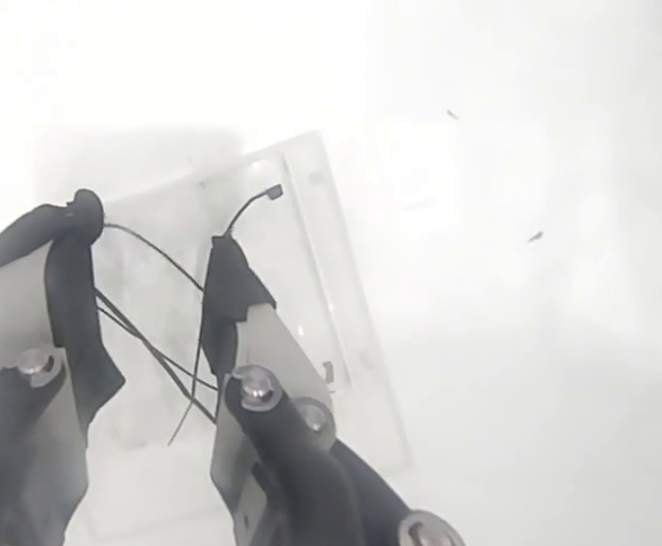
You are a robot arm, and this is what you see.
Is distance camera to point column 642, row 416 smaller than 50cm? Yes
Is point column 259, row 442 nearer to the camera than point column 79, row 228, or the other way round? Point column 259, row 442
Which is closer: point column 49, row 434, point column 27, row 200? Point column 49, row 434
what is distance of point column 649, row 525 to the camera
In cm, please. 22.7cm
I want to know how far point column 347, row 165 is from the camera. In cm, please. 17.3cm
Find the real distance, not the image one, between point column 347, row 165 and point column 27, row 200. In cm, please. 10.6cm
